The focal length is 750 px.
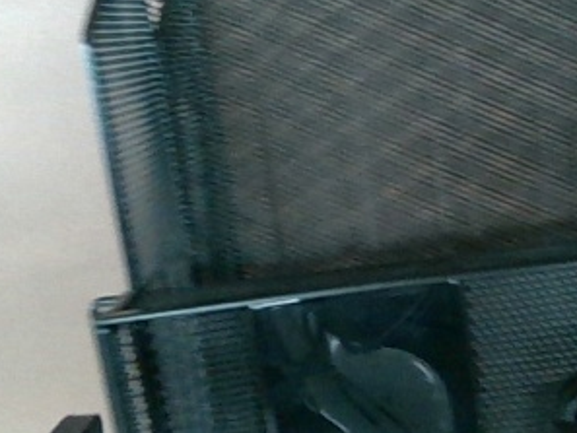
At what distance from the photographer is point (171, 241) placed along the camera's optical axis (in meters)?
0.31

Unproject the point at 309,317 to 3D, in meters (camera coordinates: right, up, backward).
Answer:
(0.007, -0.032, -0.245)

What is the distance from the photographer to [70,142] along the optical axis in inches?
15.32

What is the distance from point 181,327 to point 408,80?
16.3cm

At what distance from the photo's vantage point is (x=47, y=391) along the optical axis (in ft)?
1.39

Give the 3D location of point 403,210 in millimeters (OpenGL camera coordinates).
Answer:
(58, 3, -375)

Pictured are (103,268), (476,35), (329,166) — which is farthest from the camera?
(103,268)

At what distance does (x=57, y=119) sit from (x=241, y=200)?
0.10 m

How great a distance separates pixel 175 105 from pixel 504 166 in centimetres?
16.0

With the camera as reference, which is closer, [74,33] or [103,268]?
[74,33]

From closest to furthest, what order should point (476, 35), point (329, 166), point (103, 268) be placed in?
point (476, 35) < point (329, 166) < point (103, 268)

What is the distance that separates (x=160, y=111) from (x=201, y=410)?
0.12 metres

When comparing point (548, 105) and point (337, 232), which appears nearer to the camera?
point (548, 105)

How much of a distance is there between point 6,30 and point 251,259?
16.4cm

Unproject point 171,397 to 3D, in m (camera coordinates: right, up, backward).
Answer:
(-0.040, -0.063, -0.276)

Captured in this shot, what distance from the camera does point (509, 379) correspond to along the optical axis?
0.818 ft

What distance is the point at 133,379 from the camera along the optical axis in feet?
0.83

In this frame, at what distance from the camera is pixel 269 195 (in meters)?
0.38

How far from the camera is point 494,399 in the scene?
25.2 centimetres

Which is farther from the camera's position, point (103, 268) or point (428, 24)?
point (103, 268)

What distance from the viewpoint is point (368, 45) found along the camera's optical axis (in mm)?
357

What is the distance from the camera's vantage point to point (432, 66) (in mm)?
356

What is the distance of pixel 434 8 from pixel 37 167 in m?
0.21
